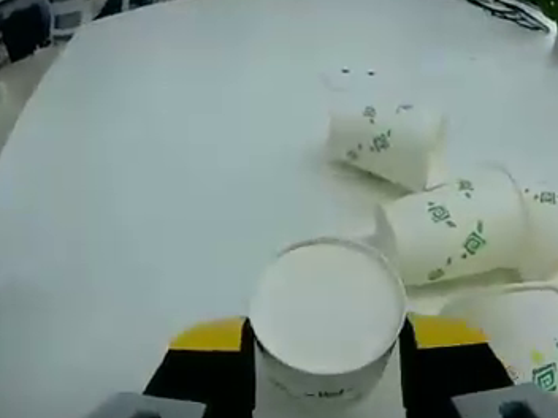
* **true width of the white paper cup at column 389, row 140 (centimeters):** 5.7
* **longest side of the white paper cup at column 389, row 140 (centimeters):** 9.2
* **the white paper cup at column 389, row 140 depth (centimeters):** 24.2
